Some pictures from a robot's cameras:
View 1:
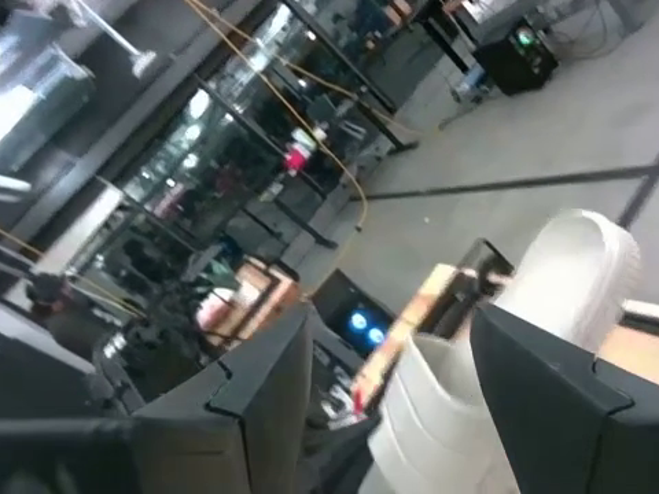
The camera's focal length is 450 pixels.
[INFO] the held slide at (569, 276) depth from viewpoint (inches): 9.6
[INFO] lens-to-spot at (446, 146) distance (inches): 148.9
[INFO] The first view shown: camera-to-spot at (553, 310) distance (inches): 9.5
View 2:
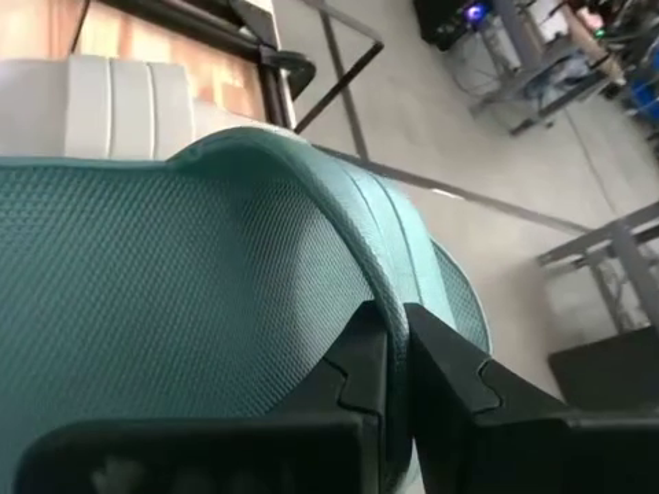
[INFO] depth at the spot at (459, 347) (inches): 3.1
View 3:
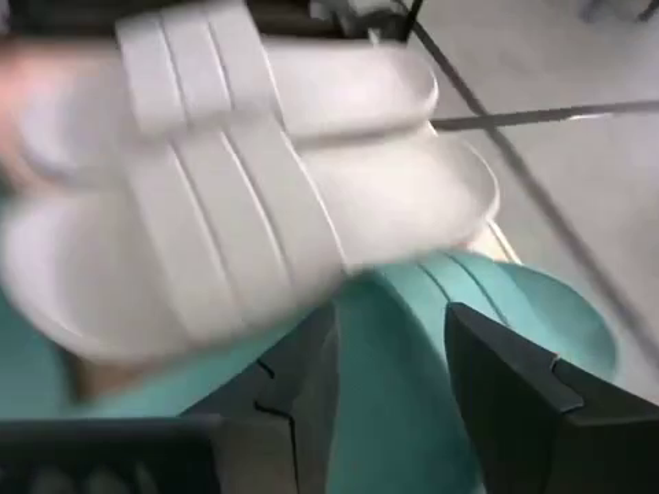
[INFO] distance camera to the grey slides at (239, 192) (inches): 7.8
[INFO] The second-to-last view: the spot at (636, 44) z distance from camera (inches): 111.1
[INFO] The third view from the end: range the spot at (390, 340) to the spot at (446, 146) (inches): 127.0
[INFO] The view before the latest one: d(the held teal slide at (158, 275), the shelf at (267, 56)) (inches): 18.2
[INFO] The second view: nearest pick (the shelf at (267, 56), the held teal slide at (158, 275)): held teal slide
